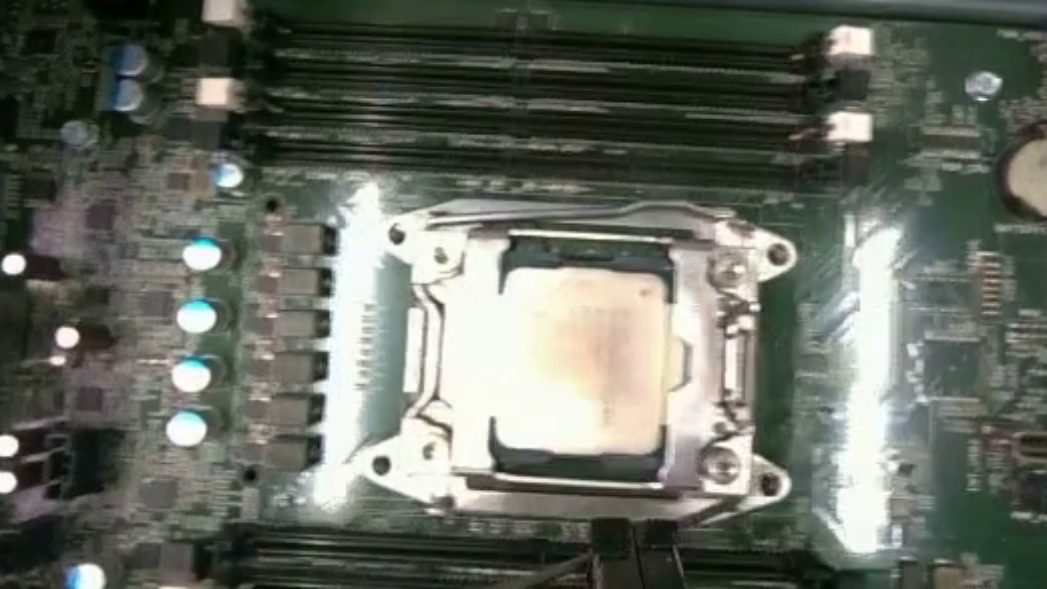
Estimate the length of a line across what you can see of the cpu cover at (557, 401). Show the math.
Actual span ≈ 7.6 cm
Endpoints: (554, 517), (563, 203)
Apparent span = √((563 - 554)² + (517 - 203)²) = 314 px
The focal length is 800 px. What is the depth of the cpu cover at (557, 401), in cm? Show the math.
Depth = focal length × actual span / apparent span = 800 × 7.6 / 314 = 19.4 cm
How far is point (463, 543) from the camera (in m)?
0.19
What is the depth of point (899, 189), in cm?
20.0
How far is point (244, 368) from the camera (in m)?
0.19
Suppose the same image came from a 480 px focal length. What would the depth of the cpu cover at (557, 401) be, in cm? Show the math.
Depth = focal length × actual span / apparent span = 480 × 7.6 / 314 = 11.6 cm
